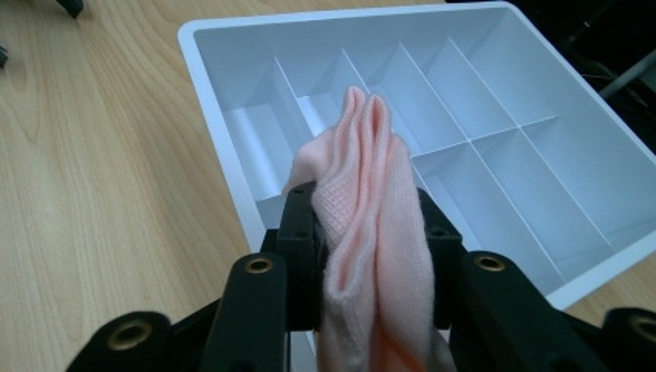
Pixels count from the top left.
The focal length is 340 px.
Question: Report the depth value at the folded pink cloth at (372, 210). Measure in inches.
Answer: 3.3 inches.

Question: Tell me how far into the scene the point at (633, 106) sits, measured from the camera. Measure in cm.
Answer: 150.5 centimeters.

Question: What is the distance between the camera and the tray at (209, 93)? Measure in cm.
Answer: 18.9 centimeters.

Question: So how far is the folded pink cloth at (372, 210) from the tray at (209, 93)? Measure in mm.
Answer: 143 millimeters.

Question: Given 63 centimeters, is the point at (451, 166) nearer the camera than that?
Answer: Yep.

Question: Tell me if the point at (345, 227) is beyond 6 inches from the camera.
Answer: Nope.

